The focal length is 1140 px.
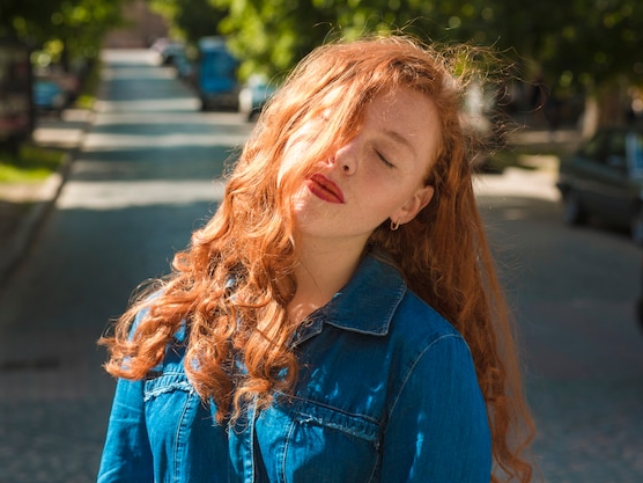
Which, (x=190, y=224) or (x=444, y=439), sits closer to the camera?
(x=444, y=439)

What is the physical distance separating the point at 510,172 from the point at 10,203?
1051cm

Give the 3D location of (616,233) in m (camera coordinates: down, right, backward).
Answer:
(-0.11, 4.07, -15.78)

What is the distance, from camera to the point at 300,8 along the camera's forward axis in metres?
18.5

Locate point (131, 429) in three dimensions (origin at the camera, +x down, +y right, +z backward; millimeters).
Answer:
(320, -325, -1952)

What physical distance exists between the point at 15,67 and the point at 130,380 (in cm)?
2403

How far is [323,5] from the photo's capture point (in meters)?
16.0

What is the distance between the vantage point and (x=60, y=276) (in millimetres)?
11926

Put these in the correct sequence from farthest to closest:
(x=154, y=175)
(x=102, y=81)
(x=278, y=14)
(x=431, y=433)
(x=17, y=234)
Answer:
(x=102, y=81) → (x=154, y=175) → (x=278, y=14) → (x=17, y=234) → (x=431, y=433)

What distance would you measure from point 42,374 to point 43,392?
51cm

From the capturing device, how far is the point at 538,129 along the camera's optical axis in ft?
118

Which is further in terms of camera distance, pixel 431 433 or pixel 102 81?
pixel 102 81

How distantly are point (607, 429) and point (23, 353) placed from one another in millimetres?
4359

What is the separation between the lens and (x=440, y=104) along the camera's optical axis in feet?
6.32

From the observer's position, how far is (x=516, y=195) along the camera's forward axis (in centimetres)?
2046

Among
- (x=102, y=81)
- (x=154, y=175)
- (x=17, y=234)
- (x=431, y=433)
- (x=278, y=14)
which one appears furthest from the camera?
(x=102, y=81)

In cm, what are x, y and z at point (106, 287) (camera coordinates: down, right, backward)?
(45, -208, -1107)

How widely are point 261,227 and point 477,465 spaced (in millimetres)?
531

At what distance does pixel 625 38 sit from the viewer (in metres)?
17.2

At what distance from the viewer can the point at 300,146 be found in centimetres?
188

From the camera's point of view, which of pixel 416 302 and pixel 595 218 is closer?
pixel 416 302

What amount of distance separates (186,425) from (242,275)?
0.29 m

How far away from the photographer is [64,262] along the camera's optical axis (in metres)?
12.9
